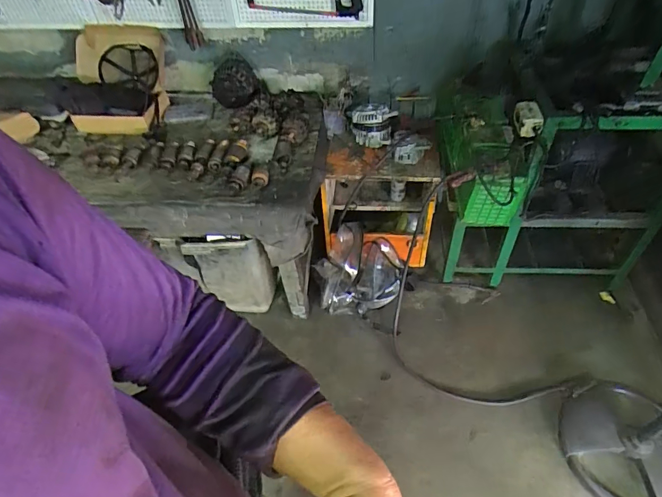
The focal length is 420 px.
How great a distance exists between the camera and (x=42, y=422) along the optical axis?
7.09 inches

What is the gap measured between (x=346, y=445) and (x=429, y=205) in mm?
1287

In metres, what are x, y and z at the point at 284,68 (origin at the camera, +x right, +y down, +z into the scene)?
(-0.181, -0.716, 1.733)

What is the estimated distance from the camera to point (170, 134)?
159.7 centimetres

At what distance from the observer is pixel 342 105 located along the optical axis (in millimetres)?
1637

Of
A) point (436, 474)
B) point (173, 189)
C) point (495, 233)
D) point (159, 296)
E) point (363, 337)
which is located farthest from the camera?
point (495, 233)

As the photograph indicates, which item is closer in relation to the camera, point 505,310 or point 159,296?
point 159,296

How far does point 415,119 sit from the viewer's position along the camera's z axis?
1.581 meters

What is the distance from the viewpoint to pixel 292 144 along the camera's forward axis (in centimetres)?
151.3

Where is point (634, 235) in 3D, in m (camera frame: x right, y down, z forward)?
(1.114, -0.048, 1.480)

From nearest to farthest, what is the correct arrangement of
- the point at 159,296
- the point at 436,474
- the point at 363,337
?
the point at 159,296
the point at 436,474
the point at 363,337

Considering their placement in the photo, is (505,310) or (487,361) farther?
(505,310)

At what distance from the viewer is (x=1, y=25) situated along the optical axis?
166.7cm

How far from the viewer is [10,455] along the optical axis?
0.166 metres

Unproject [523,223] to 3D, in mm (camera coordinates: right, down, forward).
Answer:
(676, -88, 1440)

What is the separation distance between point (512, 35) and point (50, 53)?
1710mm

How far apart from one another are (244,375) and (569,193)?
1.469 metres

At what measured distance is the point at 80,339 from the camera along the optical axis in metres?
0.224

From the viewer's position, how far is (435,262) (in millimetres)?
1810

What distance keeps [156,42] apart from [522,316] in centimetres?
173.3

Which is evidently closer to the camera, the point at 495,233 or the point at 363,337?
the point at 363,337

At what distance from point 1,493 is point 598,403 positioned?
1573 mm

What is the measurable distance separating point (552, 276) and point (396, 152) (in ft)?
2.818
